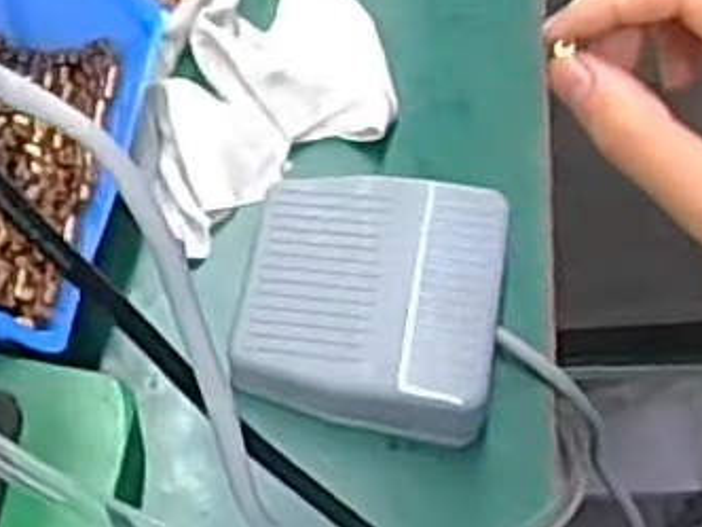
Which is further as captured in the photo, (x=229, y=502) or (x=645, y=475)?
(x=645, y=475)

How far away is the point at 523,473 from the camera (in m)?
0.39

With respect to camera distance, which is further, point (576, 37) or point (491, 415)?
point (491, 415)

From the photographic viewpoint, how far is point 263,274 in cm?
39.9

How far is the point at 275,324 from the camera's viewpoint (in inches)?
15.38

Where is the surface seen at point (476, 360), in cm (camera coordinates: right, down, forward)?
(3.8, 3.0, 38.2)

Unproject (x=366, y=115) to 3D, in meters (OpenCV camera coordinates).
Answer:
(0.005, -0.052, 0.441)

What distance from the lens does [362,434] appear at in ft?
1.31

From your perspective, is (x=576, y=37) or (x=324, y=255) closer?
(x=576, y=37)

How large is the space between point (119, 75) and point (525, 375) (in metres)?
0.16

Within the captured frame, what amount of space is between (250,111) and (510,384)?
13.0 cm

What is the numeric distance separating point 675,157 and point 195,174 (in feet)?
0.59

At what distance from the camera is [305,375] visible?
0.38m

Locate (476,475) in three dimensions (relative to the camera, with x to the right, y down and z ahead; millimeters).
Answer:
(39, 66, 395)

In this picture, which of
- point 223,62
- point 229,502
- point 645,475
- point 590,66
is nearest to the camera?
point 590,66

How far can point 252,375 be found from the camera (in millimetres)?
386

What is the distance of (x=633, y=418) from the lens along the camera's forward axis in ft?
3.36

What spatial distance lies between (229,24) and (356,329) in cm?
13.0

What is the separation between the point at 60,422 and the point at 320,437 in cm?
9.0

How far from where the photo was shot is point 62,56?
42.5 centimetres

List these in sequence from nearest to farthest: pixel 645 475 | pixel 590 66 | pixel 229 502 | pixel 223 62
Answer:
pixel 590 66, pixel 229 502, pixel 223 62, pixel 645 475

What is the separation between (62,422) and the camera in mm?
341

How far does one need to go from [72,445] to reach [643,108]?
17.4cm
